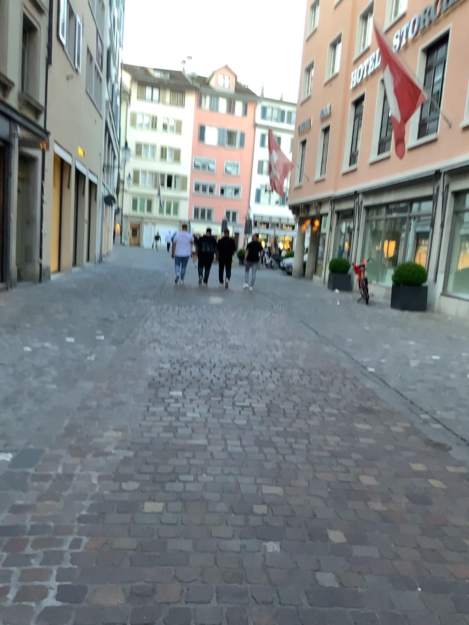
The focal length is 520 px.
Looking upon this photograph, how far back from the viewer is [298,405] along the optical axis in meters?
4.15

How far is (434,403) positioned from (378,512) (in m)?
2.29

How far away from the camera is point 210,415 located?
12.3 ft

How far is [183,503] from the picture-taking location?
8.05 ft

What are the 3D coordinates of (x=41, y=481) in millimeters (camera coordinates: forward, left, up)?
(2619, 968, -885)

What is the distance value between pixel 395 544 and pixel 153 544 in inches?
40.3

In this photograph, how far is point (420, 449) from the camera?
3.39 m

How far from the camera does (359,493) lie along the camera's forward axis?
267 centimetres

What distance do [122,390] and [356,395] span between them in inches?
80.2

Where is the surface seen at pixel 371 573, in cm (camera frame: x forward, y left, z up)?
(201, -53, -104)

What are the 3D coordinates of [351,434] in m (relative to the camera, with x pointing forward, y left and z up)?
(3.58, -0.81, -0.89)

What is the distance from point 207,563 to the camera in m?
2.00

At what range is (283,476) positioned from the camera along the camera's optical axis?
111 inches

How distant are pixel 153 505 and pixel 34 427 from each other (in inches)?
52.5

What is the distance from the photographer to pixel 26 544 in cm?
206

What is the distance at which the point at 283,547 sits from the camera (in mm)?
2141
